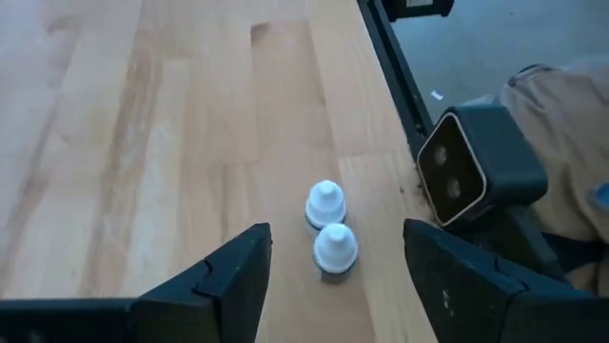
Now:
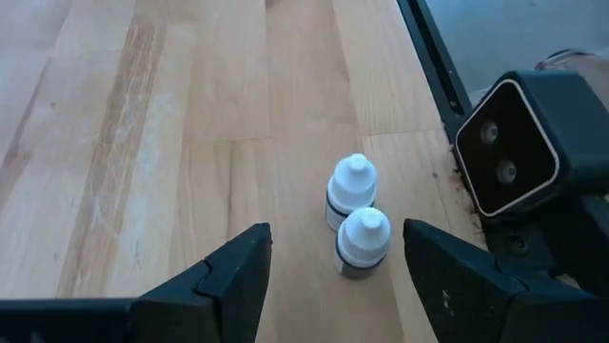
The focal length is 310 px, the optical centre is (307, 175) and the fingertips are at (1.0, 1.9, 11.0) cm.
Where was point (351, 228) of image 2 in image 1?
[322, 241]
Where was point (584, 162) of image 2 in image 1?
[504, 180]
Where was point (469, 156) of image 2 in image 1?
[427, 175]
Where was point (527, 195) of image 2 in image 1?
[468, 208]
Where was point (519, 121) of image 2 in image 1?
[459, 146]
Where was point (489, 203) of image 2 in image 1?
[443, 214]
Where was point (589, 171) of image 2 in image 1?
[509, 187]
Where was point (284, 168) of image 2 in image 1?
[271, 188]
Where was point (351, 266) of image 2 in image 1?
[326, 272]
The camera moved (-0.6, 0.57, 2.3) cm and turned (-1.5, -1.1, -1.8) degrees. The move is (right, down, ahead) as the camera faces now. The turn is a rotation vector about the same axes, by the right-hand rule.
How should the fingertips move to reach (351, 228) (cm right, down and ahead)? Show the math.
In image 1: (322, 241)
Lens distortion: small
Corrected for the turn = (322, 241) rotated by (1.5, 1.1, 1.8) degrees = (326, 233)
Disparity in x = 326 - 351 = -25 px
Pixels from centre = 326 - 307 = 19 px
Depth = (focal length * move right - pixels from centre * move ahead) / disparity = (310 * (-0.6) - 19 * 2.3) / (-25) = (-186 - 43.7) / (-25) = -229.7 / (-25) = 9.2 cm
Right of the camera = (x - centre x) * depth / focal length = (351 - 307) * 9.2 / 310 = 1.3 cm
Down from the camera = (y - centre y) * depth / focal length = (228 - 175) * 9.2 / 310 = 1.6 cm
Offset = (right, down, depth) - fingertips = (1.3, 1.6, 9.2) - (1.0, 1.9, 11.0) = (0.3, -0.3, -1.8) cm
Between the fingers? yes
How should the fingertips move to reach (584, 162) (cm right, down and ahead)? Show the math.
In image 1: (504, 180)
Lens distortion: small
Corrected for the turn = (504, 180) rotated by (1.5, 1.1, 1.8) degrees = (512, 178)
Disparity in x = 512 - 584 = -72 px
Pixels from centre = 512 - 307 = 205 px
Depth = (focal length * move right - pixels from centre * move ahead) / disparity = (310 * (-0.6) - 205 * 2.3) / (-72) = (-186 - 471.5) / (-72) = -657.5 / (-72) = 9.1 cm
Right of the camera ~ 8.3 cm
Down from the camera ~ -0.4 cm
Offset = (right, down, depth) - fingertips = (8.3, -0.4, 9.1) - (1.0, 1.9, 11.0) = (7.3, -2.3, -1.9) cm
Between the fingers? no
